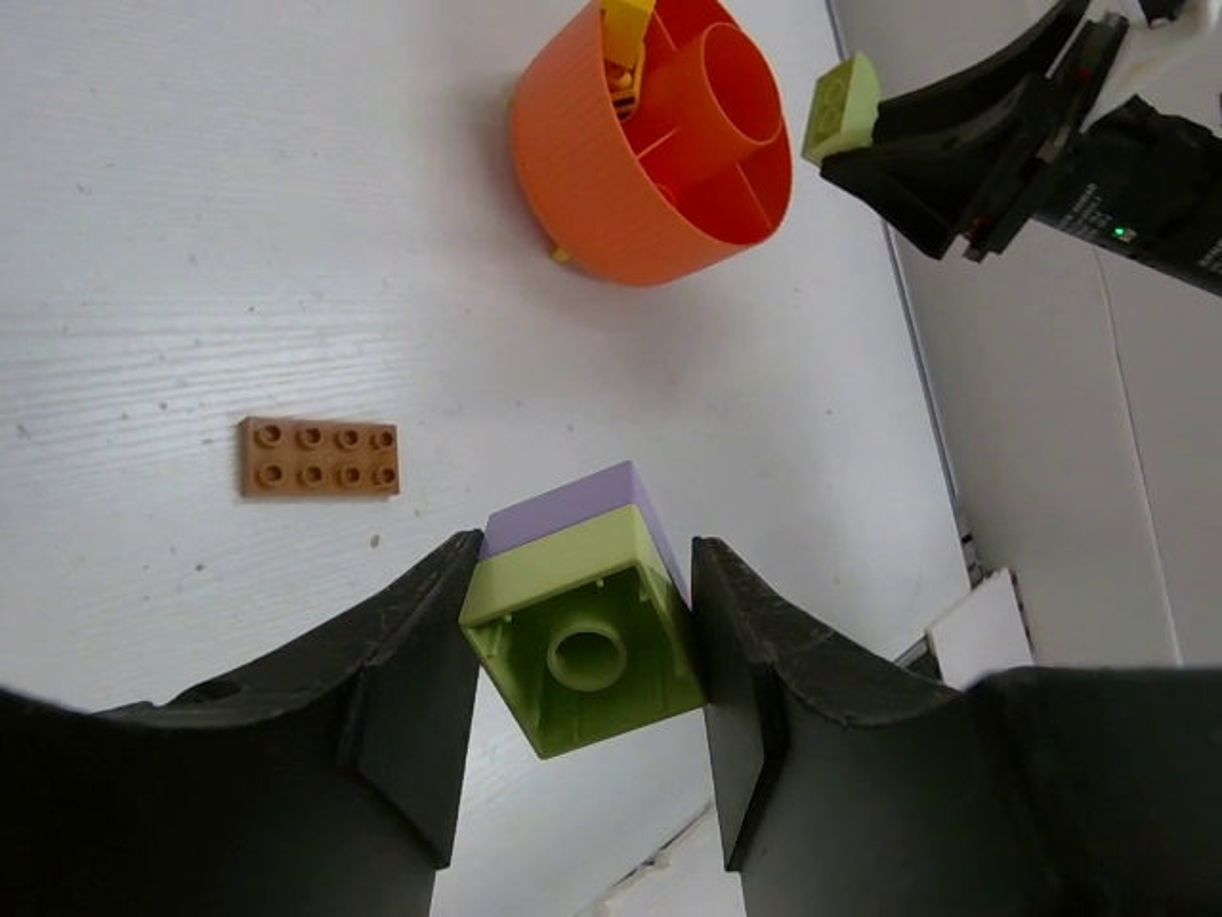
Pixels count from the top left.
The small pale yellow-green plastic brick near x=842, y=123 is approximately 34 mm in width.
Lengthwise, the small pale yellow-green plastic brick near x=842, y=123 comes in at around 49 mm.
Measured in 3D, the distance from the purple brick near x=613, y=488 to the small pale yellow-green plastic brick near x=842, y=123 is 317 mm.
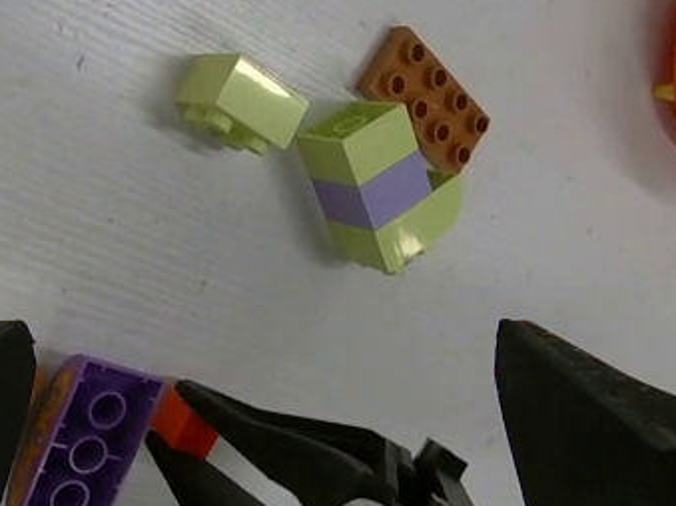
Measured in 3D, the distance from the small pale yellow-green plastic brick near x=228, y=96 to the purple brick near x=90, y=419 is 114 mm.
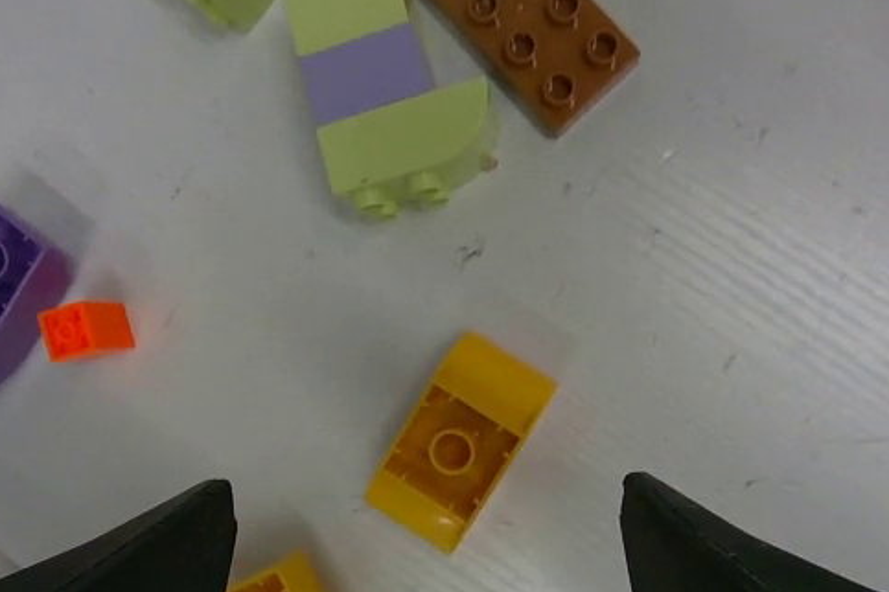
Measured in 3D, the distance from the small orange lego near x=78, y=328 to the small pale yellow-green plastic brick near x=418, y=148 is 119 mm.
